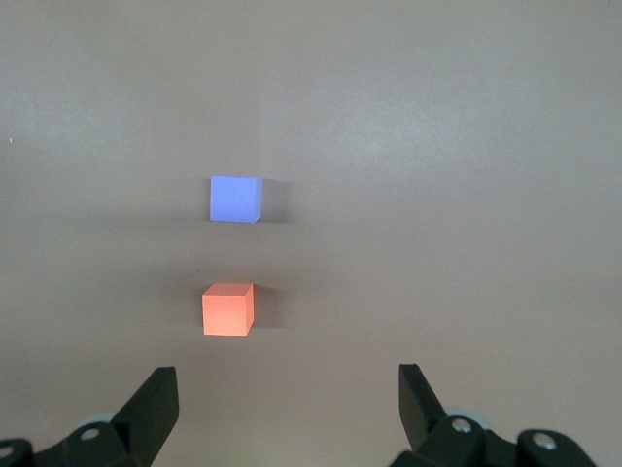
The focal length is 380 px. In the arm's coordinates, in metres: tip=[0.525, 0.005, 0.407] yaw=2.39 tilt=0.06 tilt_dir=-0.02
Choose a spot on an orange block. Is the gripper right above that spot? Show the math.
Orange block: at (227, 302)
Spot straight below the gripper: (316, 232)
Error right in the image ≈ -0.124 m
Error up in the image ≈ -0.090 m
Image right, in the arm's axes = (cos(yaw), sin(yaw)) = (cos(2.39), sin(2.39)) = (-0.731, 0.683)
Image up, in the arm's axes = (-sin(yaw), cos(yaw)) = (-0.683, -0.731)
Move = error right · image right + error up · image up = -0.124 · (-0.731, 0.683) + (-0.090) · (-0.683, -0.731) = (0.152, -0.019) m
Target = tip + move = (0.525, 0.005) + (0.152, -0.019) = (0.677, -0.014) m
Distance to move = √(0.152² + (-0.019)²) = 0.153 m
Lined up (within 0.02 m)? 0.153 ≥ 0.02, so no
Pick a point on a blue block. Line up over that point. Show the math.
Blue block: at (236, 195)
Spot straight below the gripper: (316, 232)
Error right in the image ≈ -0.103 m
Error up in the image ≈ 0.060 m
Image right, in the arm's axes = (cos(yaw), sin(yaw)) = (cos(2.39), sin(2.39)) = (-0.731, 0.683)
Image up, in the arm's axes = (-sin(yaw), cos(yaw)) = (-0.683, -0.731)
Move = error right · image right + error up · image up = -0.103 · (-0.731, 0.683) + 0.060 · (-0.683, -0.731) = (0.034, -0.114) m
Target = tip + move = (0.525, 0.005) + (0.034, -0.114) = (0.559, -0.109) m
Distance to move = √(0.034² + (-0.114)²) = 0.119 m
Lined up before moving (within 0.02 m)? 0.119 ≥ 0.02, so no
